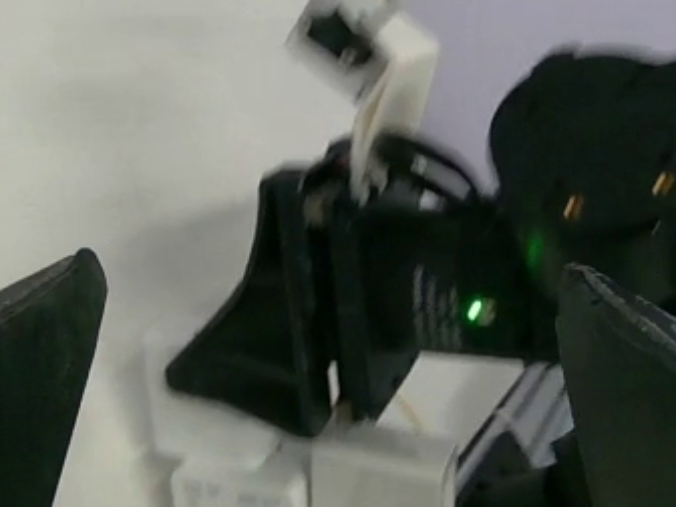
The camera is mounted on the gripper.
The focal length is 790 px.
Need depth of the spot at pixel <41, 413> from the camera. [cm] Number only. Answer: 12.6
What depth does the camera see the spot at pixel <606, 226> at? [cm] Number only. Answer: 18.4
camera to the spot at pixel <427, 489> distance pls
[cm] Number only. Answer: 31.3
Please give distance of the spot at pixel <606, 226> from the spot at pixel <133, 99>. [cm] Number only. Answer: 36.0
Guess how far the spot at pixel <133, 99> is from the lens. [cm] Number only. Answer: 47.9
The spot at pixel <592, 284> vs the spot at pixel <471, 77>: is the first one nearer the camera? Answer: Yes.
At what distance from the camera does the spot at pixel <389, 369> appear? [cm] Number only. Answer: 29.5
